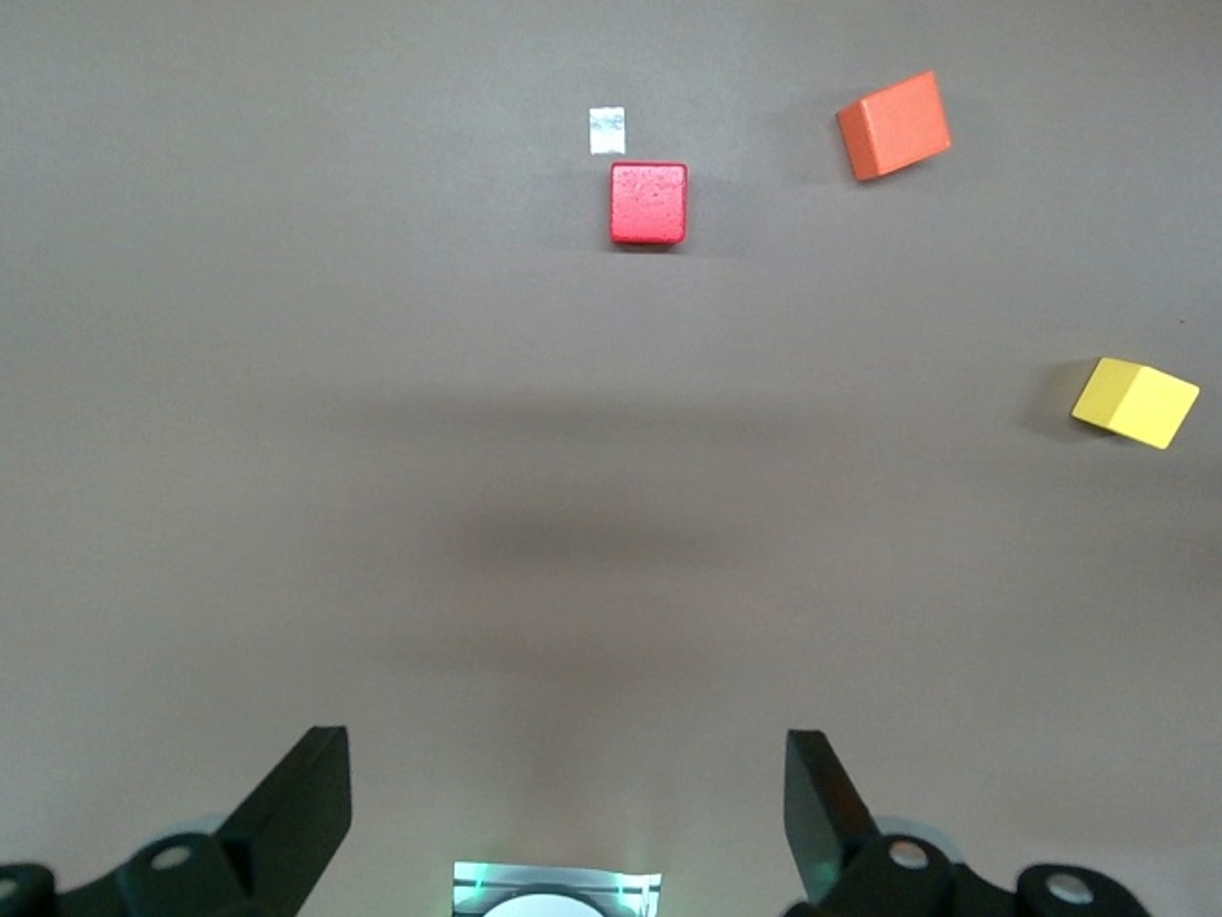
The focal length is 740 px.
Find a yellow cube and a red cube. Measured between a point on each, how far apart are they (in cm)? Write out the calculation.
Yellow cube: at (1138, 402), depth ≈ 52.2 cm
Red cube: at (646, 190), depth ≈ 47.7 cm
Offset across the image ≈ 37.7 cm
Depth offset = 52.2 − 47.7 = 4.5 cm
Straight-line distance = √(offset across the image² + depth offset²) = √(37.7² + 4.5²) = 38.0 cm
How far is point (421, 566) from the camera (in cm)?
60.4
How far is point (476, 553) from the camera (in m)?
0.601
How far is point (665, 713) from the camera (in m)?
0.648
